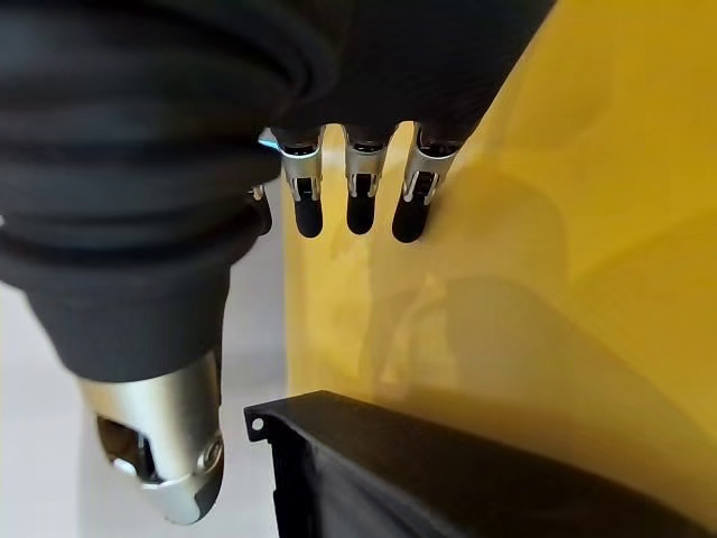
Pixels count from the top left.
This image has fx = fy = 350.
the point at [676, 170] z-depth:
80 mm
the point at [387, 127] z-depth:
95 mm
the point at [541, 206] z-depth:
110 mm
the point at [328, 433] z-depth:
130 mm
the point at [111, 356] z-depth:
65 mm
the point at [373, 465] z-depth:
99 mm
